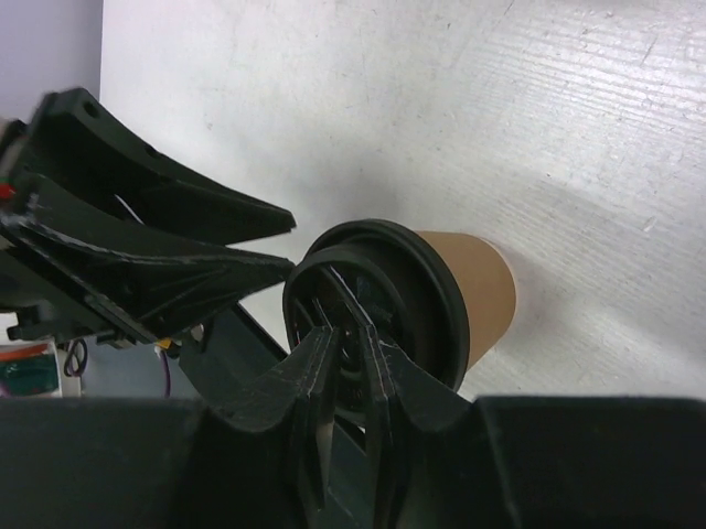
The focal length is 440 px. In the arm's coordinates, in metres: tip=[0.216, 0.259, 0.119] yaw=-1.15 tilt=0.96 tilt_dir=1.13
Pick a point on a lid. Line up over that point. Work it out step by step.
Lid: at (430, 289)
Spot straight below the gripper: (374, 306)
Gap right in the picture ≈ 0.016 m
Gap up in the picture ≈ 0.007 m
Picture right, in the arm's axes = (cos(yaw), sin(yaw)) = (cos(-1.15), sin(-1.15)) = (0.408, -0.913)
Picture up, in the arm's axes = (-sin(yaw), cos(yaw)) = (0.913, 0.408)
Move = gap right * picture right + gap up * picture up = 0.016 * (0.408, -0.913) + 0.007 * (0.913, 0.408) = (0.013, -0.012) m
Goal = tip + move = (0.216, 0.259) + (0.013, -0.012) = (0.229, 0.247) m
Length of the move = sqrt(0.013^2 + (-0.012)^2) = 0.018 m
Lined up before the move (within 0.02 m)? 0.018 < 0.02, so yes
